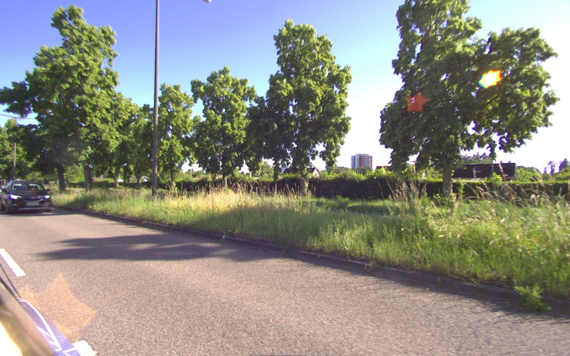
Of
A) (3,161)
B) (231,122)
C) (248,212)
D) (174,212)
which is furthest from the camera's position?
(3,161)

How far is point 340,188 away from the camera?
27.8m

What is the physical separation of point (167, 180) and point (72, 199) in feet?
140

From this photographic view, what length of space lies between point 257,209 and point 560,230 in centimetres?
678

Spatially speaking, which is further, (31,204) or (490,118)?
(490,118)

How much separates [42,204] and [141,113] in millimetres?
39220

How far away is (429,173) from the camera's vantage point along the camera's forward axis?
976 inches

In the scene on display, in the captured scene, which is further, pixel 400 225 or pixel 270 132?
pixel 270 132

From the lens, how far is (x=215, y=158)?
3064 cm

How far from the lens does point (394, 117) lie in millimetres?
19139

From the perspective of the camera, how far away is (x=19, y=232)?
9315 millimetres

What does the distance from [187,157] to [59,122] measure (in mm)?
24670

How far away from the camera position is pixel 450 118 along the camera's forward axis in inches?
647

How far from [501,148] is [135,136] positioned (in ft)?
134

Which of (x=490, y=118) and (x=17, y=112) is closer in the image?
(x=490, y=118)

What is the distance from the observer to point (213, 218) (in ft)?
29.2

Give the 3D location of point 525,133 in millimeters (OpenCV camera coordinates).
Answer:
(12757, -2212, 15461)

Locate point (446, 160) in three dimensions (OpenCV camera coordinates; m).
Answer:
(10.10, -0.97, 17.99)

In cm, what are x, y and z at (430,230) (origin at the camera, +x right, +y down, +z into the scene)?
(271, 93, 537)

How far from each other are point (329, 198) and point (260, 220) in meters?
20.8

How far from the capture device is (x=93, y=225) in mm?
10901

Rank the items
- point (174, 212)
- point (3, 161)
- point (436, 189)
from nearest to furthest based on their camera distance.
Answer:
point (174, 212), point (436, 189), point (3, 161)

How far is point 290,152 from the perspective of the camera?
88.0 feet
